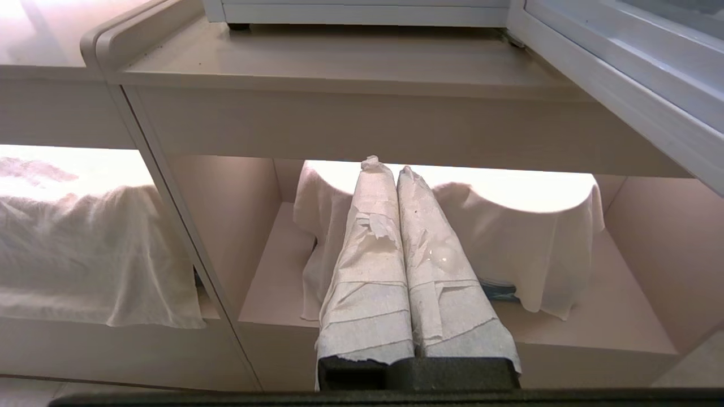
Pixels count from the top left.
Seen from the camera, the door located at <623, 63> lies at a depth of 239mm.
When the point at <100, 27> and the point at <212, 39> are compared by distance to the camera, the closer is the point at <100, 27>.
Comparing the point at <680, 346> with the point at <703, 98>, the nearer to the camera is the point at <703, 98>.
